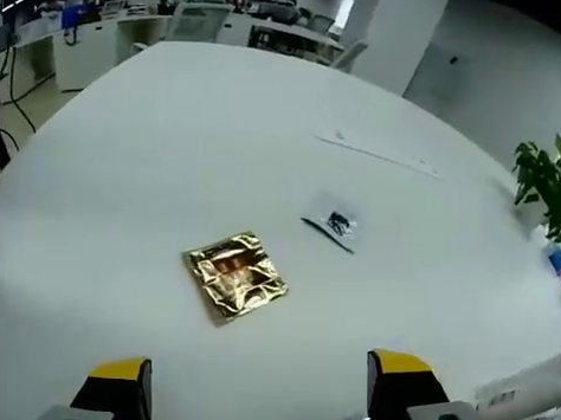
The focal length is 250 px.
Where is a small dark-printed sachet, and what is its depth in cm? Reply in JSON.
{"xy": [334, 226], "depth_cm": 24.1}
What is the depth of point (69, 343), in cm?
12.9
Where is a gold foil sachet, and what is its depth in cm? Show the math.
Pixel: (234, 278)
Endpoints: (202, 290), (269, 256)
Apparent span = √((269 − 202)² + (290 − 256)²) = 75 px
Actual span ≈ 6.0 cm
Distance from the camera = focal length × actual span ÷ apparent span = 250 × 6.0 ÷ 75 = 20.0 cm
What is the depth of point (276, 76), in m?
0.502
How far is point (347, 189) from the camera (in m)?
0.283
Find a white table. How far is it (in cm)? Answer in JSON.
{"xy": [113, 170], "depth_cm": 22.9}
